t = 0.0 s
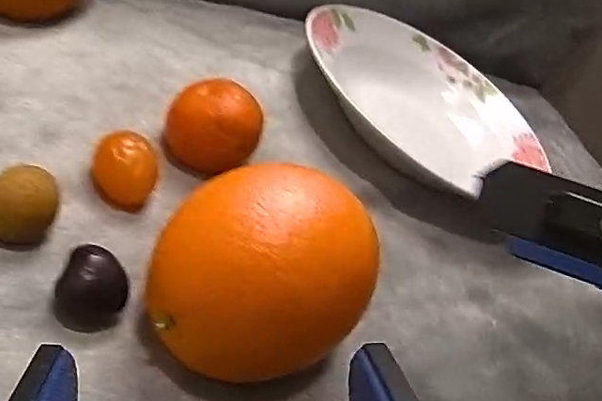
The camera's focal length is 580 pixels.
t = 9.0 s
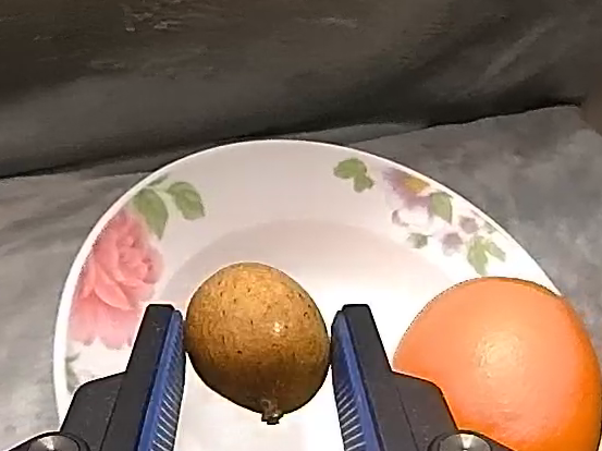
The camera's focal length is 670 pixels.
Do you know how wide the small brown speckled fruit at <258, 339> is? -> 29 millimeters
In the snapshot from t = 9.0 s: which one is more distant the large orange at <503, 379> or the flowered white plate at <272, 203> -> The flowered white plate
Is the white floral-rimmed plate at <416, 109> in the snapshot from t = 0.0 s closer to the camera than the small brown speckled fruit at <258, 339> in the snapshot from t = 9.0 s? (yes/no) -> No
